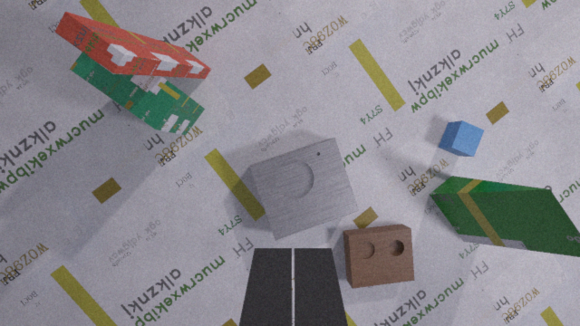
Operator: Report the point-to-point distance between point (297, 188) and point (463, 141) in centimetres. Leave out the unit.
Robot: 21
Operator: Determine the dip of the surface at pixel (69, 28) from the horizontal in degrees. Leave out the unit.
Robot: 14
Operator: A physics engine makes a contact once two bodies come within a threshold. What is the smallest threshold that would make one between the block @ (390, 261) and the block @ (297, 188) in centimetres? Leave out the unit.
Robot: 3
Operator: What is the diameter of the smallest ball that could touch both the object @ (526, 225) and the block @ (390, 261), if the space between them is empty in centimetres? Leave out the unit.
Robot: 5
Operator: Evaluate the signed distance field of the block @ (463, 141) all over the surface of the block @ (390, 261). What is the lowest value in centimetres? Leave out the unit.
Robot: 11
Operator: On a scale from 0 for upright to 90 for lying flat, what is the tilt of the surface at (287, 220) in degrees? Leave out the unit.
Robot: 90
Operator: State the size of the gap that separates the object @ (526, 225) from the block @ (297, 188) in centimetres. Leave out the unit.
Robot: 11
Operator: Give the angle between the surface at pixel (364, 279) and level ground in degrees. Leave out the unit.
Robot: 0
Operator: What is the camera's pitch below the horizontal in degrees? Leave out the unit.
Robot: 84
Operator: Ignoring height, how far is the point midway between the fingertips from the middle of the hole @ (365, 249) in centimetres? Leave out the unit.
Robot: 15
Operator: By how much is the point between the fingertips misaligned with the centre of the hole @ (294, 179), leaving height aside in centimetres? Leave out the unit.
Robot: 3
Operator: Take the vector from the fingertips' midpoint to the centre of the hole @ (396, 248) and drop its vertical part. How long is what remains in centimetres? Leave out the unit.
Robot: 18
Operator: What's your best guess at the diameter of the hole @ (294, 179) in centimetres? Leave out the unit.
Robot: 5
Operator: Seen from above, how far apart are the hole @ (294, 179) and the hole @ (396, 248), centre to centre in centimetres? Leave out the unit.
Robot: 16
